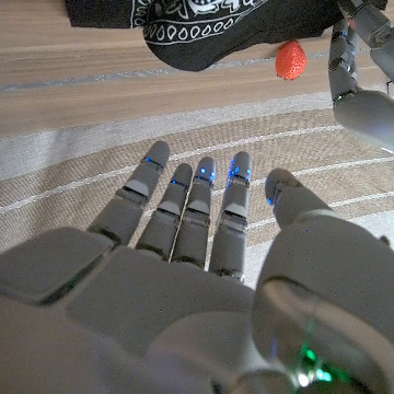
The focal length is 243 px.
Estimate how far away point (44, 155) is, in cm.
56.1
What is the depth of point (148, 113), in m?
0.562
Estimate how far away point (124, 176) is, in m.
0.604
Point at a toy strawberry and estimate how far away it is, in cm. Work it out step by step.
Location: (290, 58)
Edge pixels: (275, 60), (307, 60)
Apparent size = 307 − 275 = 32 px
Actual size ≈ 4.4 cm
Distance = focal length × actual size / apparent size = 243 × 4.4 / 32 = 33.4 cm
